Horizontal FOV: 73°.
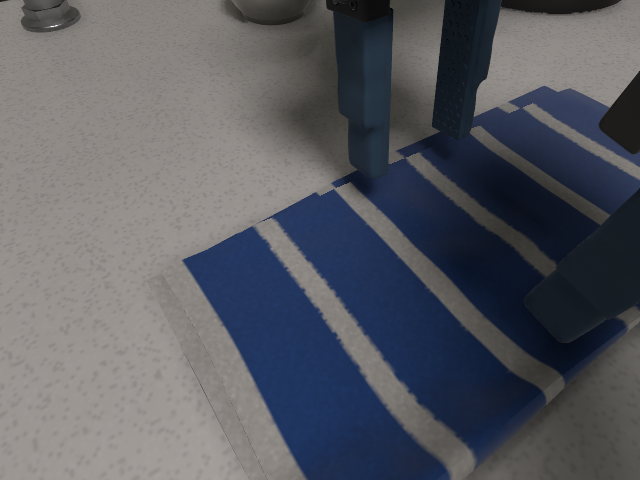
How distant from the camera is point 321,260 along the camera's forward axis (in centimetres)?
20.8

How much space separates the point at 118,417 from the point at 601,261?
17.1 cm

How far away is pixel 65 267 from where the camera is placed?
0.21 metres

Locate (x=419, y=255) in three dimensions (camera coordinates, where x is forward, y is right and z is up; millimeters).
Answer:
(209, 48, -7)

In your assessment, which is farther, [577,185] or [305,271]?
[577,185]

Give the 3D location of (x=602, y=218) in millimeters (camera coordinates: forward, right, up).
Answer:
(224, 145, 11)

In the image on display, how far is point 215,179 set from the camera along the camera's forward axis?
0.823 feet

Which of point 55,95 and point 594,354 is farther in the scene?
point 55,95

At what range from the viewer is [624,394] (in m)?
0.17

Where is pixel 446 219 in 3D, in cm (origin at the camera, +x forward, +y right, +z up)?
(22.4, 6.5, 1.1)

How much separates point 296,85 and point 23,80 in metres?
0.21

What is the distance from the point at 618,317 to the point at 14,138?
1.142 ft

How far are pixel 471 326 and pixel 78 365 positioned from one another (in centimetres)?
16.3

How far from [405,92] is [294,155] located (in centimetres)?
10.4

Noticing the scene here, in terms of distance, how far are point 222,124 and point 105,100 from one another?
0.09 metres

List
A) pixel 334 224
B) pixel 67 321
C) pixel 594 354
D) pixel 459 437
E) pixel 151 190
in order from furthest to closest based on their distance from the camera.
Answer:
1. pixel 151 190
2. pixel 334 224
3. pixel 67 321
4. pixel 594 354
5. pixel 459 437

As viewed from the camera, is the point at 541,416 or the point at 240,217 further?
the point at 240,217

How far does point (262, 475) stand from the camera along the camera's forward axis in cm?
14.8

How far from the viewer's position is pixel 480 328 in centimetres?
18.3

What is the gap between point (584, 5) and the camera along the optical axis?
38.6 cm

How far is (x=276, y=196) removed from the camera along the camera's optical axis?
0.24 metres

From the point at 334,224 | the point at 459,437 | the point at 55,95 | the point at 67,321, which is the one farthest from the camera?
the point at 55,95

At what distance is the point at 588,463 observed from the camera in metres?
0.15
